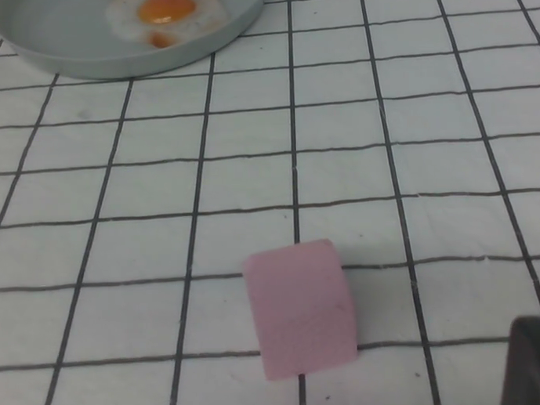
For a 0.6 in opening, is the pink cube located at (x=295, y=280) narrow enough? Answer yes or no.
no
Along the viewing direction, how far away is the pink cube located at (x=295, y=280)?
That's 25.7 cm.
